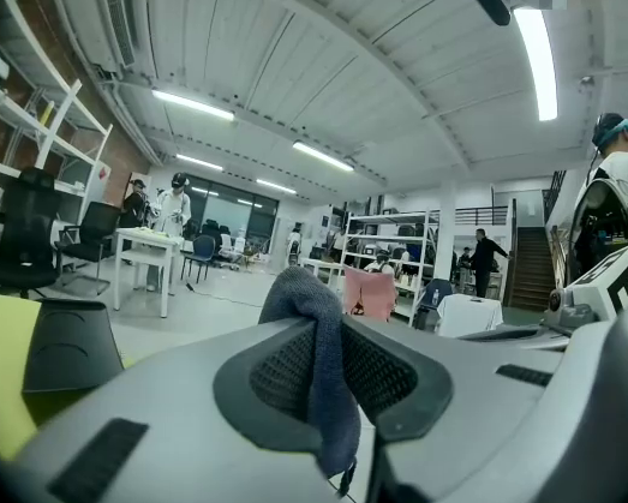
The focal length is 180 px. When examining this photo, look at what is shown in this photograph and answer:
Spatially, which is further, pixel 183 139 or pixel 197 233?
pixel 197 233

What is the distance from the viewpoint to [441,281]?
9.110 ft

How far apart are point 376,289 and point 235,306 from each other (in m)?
1.942

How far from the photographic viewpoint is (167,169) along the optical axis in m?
4.124

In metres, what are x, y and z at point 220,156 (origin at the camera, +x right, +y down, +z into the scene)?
(-2.438, -2.351, 4.014)

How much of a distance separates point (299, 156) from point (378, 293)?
11.053 feet

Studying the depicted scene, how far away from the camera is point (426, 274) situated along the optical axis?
10.207ft

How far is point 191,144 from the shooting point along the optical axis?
3.588 metres

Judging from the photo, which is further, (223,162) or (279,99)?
(223,162)

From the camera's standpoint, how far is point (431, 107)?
5.200ft

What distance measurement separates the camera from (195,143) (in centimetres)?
361.3

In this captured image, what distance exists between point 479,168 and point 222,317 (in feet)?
15.529

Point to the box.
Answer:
(66, 342)

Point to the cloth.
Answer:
(317,367)

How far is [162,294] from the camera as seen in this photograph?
1.579m

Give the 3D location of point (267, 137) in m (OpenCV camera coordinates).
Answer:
(-0.974, -2.249, 3.166)

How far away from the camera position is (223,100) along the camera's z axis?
85.30 inches

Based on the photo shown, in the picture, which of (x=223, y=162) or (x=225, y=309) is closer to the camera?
(x=225, y=309)

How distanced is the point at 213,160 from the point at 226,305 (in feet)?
13.077
